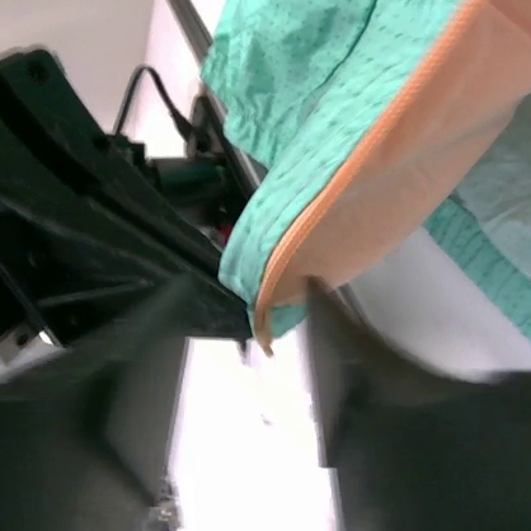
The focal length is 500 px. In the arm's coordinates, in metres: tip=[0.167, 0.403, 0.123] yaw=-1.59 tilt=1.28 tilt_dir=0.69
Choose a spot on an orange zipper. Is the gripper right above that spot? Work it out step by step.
Orange zipper: at (304, 226)
Going straight down, the gripper lands at: (491, 266)
Error right in the image ≈ 0.023 m, after correcting for the viewing angle (in raw pixels, the point is left of the landing spot)
Error up in the image ≈ 0.018 m
Image right, in the arm's axes = (cos(yaw), sin(yaw)) = (cos(-1.59), sin(-1.59)) = (-0.019, -1.000)
Image up, in the arm's axes = (-sin(yaw), cos(yaw)) = (1.000, -0.019)
Move = error right × image right + error up × image up = 0.023 × (-0.019, -1.000) + 0.018 × (1.000, -0.019) = (0.018, -0.023) m
New position = tip + move = (0.167, 0.403) + (0.018, -0.023) = (0.185, 0.380) m
Distance to move = √(0.018² + (-0.023)²) = 0.029 m
Lined up (within 0.02 m)? 0.029 ≥ 0.02, so no
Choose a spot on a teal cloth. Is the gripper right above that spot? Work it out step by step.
Teal cloth: at (319, 42)
Going straight down, the gripper lands at: (491, 266)
Error right in the image ≈ -0.093 m
Error up in the image ≈ 0.107 m
Image right, in the arm's axes = (cos(yaw), sin(yaw)) = (cos(-1.59), sin(-1.59)) = (-0.019, -1.000)
Image up, in the arm's axes = (-sin(yaw), cos(yaw)) = (1.000, -0.019)
Move = error right × image right + error up × image up = -0.093 × (-0.019, -1.000) + 0.107 × (1.000, -0.019) = (0.109, 0.091) m
New position = tip + move = (0.167, 0.403) + (0.109, 0.091) = (0.276, 0.494) m
Distance to move = √(0.109² + 0.091²) = 0.142 m
Lined up (within 0.02 m)? 0.142 ≥ 0.02, so no
